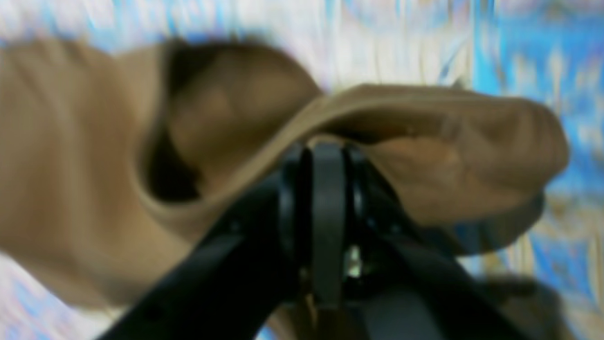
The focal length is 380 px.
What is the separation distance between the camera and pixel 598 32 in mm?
207

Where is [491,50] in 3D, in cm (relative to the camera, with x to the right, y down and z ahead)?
(11.4, -7.1, 22.4)

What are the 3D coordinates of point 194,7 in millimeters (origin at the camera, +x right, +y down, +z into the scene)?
(-84, -126, 306)

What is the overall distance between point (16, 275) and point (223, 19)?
10.01 inches

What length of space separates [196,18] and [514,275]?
0.29m

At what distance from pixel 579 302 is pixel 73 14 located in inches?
16.95

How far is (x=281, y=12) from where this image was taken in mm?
279

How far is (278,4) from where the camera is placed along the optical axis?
0.28m

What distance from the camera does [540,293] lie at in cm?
19.4

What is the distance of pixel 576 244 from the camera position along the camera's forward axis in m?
0.19

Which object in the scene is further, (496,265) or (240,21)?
(240,21)

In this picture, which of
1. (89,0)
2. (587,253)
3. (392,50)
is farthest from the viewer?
(89,0)

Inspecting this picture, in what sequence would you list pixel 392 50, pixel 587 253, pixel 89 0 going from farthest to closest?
pixel 89 0 → pixel 392 50 → pixel 587 253

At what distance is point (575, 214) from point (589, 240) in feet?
0.05

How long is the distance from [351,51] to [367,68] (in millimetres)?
17

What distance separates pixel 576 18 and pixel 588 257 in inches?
5.37

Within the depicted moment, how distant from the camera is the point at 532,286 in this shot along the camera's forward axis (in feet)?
0.64

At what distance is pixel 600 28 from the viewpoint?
0.679 ft

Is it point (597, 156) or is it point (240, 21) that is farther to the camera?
point (240, 21)

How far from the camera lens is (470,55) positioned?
0.23m

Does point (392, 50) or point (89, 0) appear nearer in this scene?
point (392, 50)

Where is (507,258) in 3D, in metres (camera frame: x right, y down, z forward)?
(0.114, 0.049, 0.199)

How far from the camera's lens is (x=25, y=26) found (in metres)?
0.35
